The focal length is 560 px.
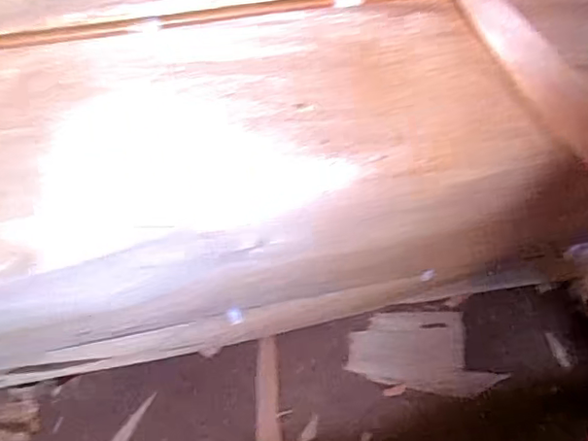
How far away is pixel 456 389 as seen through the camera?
3.516ft

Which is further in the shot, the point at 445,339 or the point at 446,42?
the point at 445,339

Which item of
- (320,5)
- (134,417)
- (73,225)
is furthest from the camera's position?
(134,417)

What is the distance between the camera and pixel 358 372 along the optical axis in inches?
42.44

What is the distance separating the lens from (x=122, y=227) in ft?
1.425

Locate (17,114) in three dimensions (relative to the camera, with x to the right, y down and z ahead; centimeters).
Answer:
(-21.6, -8.3, 42.7)

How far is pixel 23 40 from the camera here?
441 mm

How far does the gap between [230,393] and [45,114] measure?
75.8cm

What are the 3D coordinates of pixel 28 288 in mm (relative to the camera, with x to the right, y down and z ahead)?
(-229, 58, 473)

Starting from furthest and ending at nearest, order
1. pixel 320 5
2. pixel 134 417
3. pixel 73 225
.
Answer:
pixel 134 417
pixel 320 5
pixel 73 225

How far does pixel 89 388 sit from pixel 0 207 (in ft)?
2.377

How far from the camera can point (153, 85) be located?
1.456 feet

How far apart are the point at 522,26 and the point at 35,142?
1.319 ft

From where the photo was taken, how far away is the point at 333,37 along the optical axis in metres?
0.466

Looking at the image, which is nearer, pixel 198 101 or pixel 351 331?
pixel 198 101

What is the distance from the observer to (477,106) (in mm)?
461

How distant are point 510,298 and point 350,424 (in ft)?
1.310

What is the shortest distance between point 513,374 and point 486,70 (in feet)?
2.550

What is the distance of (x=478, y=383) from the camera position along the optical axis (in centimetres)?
107.5

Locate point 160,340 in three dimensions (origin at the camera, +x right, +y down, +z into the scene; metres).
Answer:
(-0.184, 0.166, 0.767)

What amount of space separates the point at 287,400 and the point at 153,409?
0.825 feet

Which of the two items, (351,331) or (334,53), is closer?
(334,53)

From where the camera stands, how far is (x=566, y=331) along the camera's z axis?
1.096m
